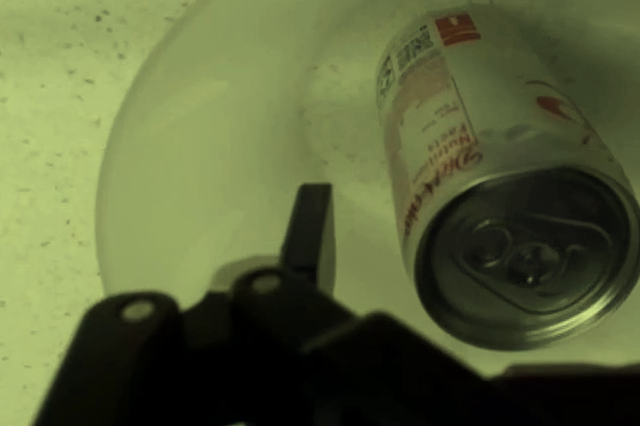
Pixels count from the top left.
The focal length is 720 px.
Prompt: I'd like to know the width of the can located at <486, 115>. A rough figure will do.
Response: Measured across, the can located at <486, 115> comes to 5 centimetres.

